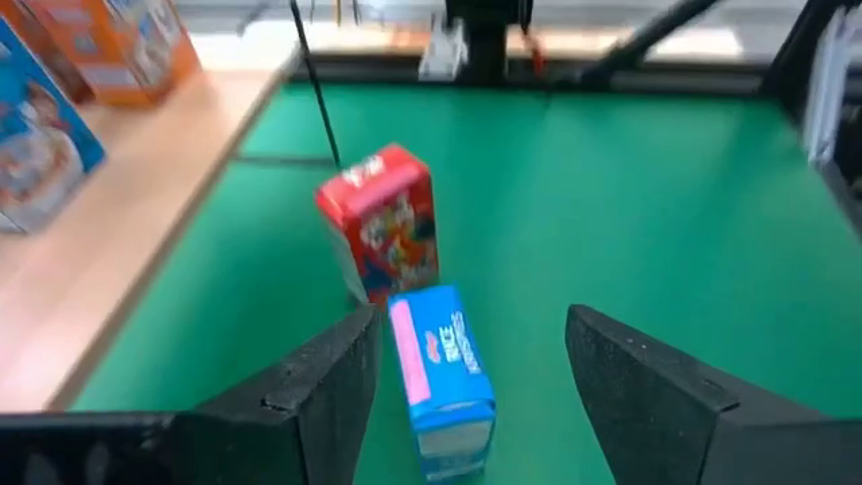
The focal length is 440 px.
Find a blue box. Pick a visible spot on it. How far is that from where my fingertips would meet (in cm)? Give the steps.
Where the fingertips would meet: at (475, 322), depth ≈ 11.0 cm
Blue box: at (447, 384), depth ≈ 20.1 cm
Forward = object depth − fingertip depth = 20.1 − 11.0 = 9.1 cm
Right of the fingertips ≈ -0.4 cm
Down from the fingertips ≈ 4.4 cm
Distance = √(forward² + right² + down²) = √(9.1² + (-0.4)² + 4.4²) = 10.1 cm
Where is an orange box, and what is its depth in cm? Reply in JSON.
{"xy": [121, 38], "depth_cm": 28.3}
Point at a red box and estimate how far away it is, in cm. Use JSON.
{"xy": [375, 201], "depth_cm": 28.3}
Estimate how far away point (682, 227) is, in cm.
41.7
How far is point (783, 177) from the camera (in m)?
0.453
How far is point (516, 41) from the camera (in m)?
0.609
